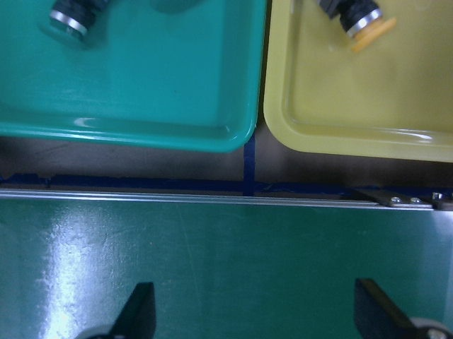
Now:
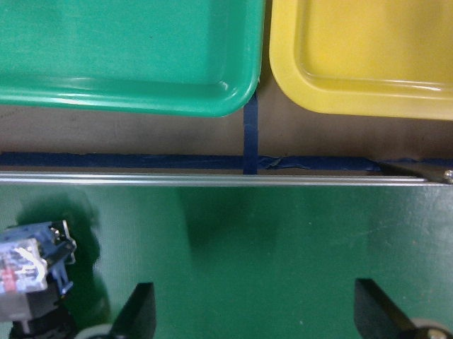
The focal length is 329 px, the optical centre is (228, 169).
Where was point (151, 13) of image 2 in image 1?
[176, 73]
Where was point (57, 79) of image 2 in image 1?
[103, 121]
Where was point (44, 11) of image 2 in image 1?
[96, 70]
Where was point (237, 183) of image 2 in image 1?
[238, 203]
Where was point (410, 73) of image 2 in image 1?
[373, 121]
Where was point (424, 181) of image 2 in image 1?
[374, 205]
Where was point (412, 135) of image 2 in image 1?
[375, 168]
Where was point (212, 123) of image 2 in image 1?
[220, 156]
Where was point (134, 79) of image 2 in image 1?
[161, 122]
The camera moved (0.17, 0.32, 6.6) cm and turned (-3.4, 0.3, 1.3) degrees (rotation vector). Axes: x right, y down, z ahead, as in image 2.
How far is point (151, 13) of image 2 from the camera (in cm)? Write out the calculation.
Match in image 1: (176, 73)
Lens distortion: small
Corrected for the turn = (176, 73) rotated by (3.4, -0.3, -1.3) degrees = (171, 53)
Disparity in y = 53 - 13 = 40 px
Pixels from centre = 53 - 169 = -116 px
Depth = (focal length × move down - pixels from centre × move ahead) / disparity = (329 × 0.32 - (-116) × 6.6) / 40 = (105.28 - (-765.6)) / 40 = 870.88 / 40 = 21.8 cm
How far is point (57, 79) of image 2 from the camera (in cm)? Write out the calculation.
Match in image 1: (103, 121)
Lens distortion: small
Corrected for the turn = (103, 121) rotated by (3.4, -0.3, -1.3) degrees = (98, 104)
Disparity in x = 98 - 57 = 41 px
Pixels from centre = 98 - 228 = -130 px
Depth = (focal length × move right - pixels from centre × move ahead) / disparity = (329 × 0.17 - (-130) × 6.6) / 41 = (55.93 - (-858)) / 41 = 913.93 / 41 = 22.3 cm
